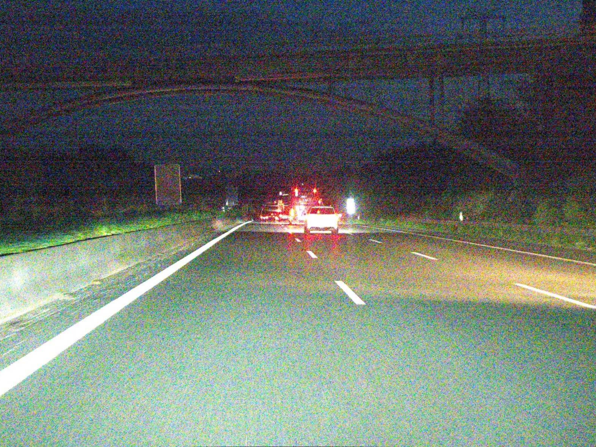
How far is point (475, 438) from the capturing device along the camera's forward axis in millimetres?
8359

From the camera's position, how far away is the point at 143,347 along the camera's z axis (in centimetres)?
1344

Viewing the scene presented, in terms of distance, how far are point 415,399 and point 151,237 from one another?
2576cm

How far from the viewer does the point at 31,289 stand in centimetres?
1779

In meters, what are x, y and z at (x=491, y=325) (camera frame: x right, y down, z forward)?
(2.46, 1.29, 16.26)

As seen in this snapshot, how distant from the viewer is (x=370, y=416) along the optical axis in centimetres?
922

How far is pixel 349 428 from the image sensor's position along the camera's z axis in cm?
867

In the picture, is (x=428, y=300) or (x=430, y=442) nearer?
(x=430, y=442)

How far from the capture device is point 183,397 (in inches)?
399

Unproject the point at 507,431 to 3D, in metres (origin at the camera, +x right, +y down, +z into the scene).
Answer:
(1.43, 1.41, 8.77)

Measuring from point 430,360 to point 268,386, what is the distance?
2.48 metres

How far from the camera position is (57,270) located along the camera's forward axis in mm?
20114

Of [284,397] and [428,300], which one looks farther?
[428,300]

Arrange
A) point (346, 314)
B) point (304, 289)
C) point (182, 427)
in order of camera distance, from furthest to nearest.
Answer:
point (304, 289) > point (346, 314) > point (182, 427)

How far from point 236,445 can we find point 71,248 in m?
13.9

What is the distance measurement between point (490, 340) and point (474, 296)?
705cm

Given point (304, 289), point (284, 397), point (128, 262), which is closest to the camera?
point (284, 397)

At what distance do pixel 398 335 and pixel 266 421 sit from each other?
244 inches

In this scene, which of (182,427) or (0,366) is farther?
(0,366)

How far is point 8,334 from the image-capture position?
1459 centimetres

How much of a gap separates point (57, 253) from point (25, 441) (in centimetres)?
1231

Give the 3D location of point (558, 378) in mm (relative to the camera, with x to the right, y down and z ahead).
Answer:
(2303, 1365, 11336)

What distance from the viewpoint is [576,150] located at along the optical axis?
2741 inches
